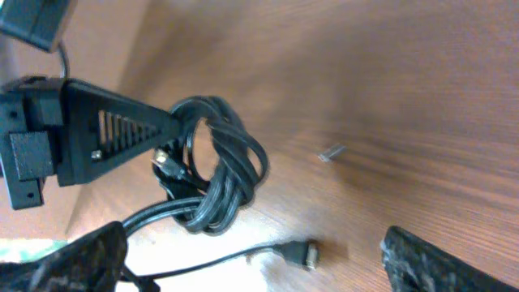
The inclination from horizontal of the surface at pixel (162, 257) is 0 deg.
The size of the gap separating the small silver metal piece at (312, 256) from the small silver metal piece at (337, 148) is 3 in.
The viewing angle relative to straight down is 47 deg.
